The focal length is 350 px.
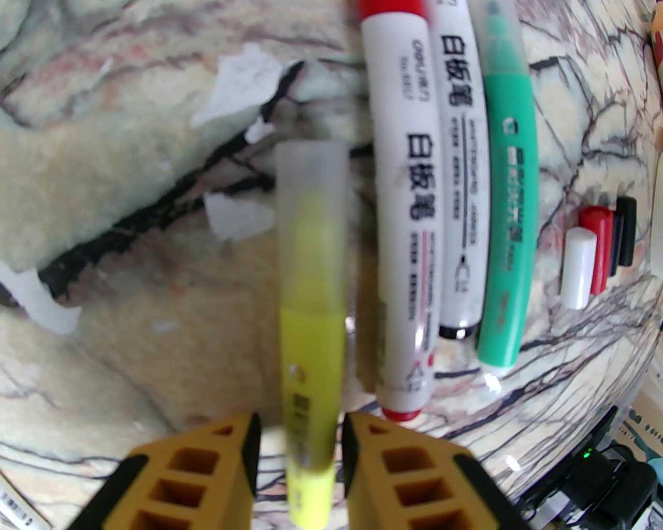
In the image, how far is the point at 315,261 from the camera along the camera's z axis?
6.8 cm

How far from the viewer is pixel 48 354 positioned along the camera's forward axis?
0.229 ft

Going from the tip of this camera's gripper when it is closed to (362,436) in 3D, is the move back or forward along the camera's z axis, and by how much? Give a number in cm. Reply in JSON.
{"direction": "back", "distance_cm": 1.9}

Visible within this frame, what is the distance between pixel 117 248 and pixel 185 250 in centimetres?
1.6

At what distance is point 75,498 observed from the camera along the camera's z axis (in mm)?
83

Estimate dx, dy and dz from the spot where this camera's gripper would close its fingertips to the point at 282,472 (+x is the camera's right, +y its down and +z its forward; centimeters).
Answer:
(-0.1, 2.9, 0.9)

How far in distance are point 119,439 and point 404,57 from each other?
125 millimetres

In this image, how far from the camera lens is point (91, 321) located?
0.072 meters

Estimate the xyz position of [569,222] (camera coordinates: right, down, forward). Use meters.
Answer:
(0.111, -0.013, 0.109)

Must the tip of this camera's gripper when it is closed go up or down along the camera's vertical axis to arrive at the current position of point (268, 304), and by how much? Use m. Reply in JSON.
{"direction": "up", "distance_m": 0.034}

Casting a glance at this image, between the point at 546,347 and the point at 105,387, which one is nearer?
the point at 105,387

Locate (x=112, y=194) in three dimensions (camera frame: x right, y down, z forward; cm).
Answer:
(-4.1, -1.3, 6.6)

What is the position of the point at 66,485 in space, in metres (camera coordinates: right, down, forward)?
(-0.089, 0.088, 0.081)

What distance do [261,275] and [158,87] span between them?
0.161ft

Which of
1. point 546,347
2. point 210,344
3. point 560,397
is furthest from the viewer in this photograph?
point 560,397

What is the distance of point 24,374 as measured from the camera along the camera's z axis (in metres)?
0.069

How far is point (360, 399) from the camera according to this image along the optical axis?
99 millimetres

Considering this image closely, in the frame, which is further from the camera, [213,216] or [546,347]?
[546,347]

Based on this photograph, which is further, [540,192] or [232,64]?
[540,192]

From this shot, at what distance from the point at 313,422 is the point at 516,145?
0.090 m

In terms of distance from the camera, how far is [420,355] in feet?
0.260

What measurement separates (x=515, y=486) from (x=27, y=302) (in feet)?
1.046

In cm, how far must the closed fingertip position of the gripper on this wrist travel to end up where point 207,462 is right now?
2.9

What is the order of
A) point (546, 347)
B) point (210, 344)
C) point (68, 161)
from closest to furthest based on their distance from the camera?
point (68, 161)
point (210, 344)
point (546, 347)

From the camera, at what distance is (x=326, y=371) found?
0.241 feet

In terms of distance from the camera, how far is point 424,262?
73 millimetres

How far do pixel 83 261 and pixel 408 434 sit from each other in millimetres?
87
